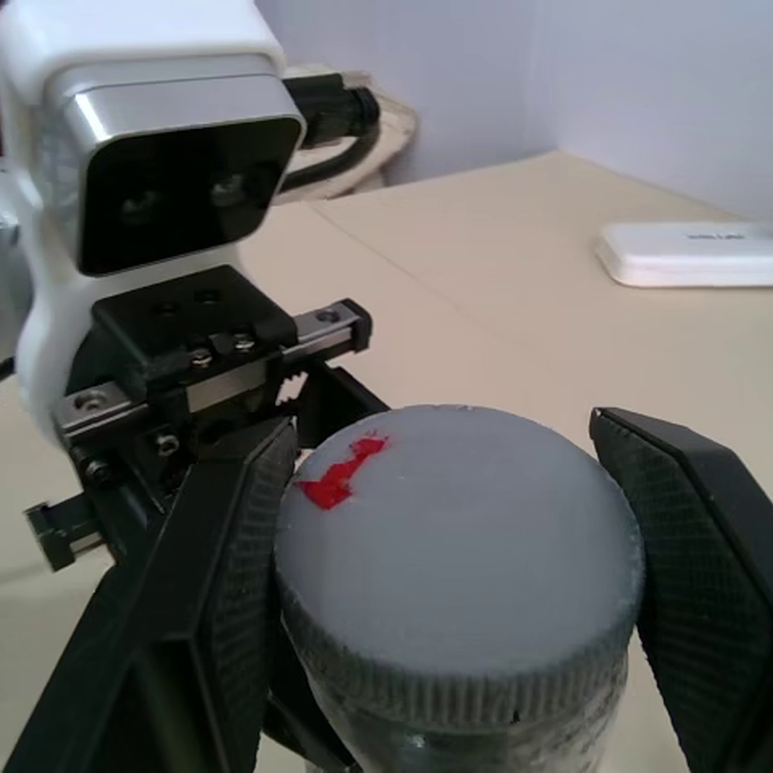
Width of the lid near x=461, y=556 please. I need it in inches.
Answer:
1.8 inches
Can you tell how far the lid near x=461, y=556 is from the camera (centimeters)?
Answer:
7.8 centimeters
